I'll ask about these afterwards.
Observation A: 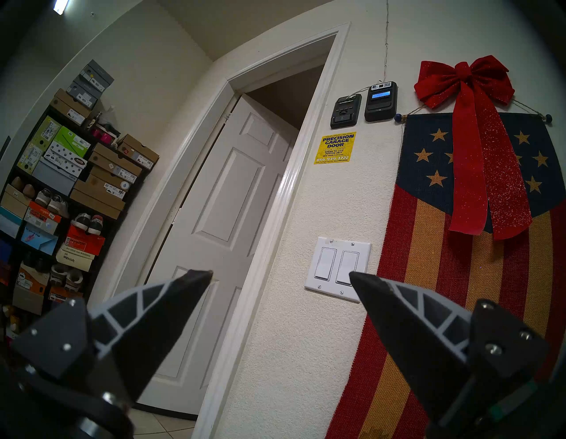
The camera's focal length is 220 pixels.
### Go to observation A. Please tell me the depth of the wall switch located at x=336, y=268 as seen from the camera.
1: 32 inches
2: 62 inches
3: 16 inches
3

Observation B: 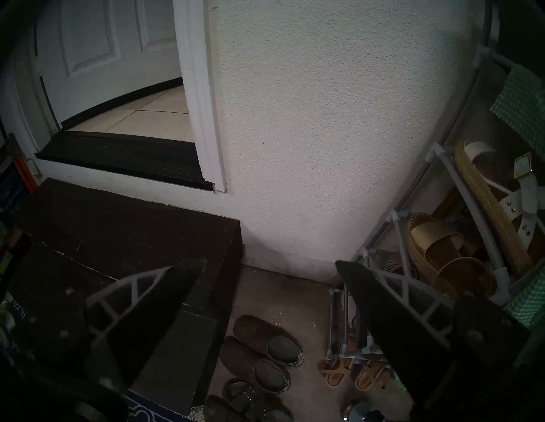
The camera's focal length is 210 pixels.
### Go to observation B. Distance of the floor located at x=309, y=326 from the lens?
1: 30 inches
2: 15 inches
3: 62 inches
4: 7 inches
1

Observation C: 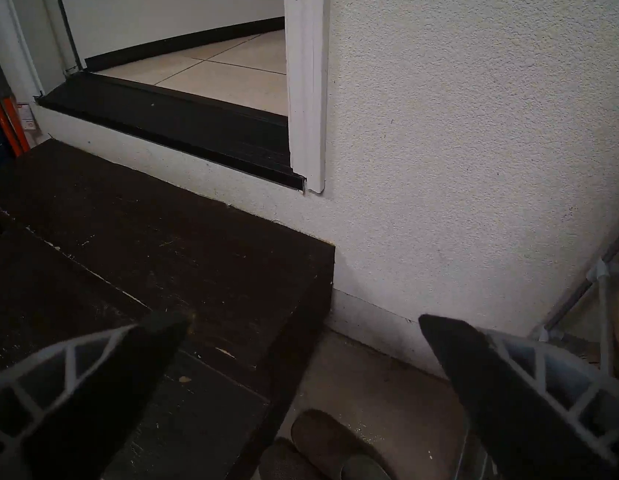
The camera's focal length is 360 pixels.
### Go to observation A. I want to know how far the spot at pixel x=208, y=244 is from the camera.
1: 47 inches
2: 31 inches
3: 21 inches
1

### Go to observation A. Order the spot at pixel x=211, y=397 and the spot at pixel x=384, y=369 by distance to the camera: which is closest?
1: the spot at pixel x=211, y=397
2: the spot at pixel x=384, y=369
2

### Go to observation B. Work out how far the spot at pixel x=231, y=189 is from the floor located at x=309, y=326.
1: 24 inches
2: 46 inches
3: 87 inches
1

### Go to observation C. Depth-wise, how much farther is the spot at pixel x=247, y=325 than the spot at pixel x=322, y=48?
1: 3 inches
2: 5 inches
2

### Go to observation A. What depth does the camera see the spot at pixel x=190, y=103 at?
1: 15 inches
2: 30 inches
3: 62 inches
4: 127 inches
3

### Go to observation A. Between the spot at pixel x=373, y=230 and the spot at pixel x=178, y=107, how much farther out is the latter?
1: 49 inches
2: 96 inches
1

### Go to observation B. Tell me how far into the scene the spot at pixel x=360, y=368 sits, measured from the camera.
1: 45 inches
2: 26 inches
2

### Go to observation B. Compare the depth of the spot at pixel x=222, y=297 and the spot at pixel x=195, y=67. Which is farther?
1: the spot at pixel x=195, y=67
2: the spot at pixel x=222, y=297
2

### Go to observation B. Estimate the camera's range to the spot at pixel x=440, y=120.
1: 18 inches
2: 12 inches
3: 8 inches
2

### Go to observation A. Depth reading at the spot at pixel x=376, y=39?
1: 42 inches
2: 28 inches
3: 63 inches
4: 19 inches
2

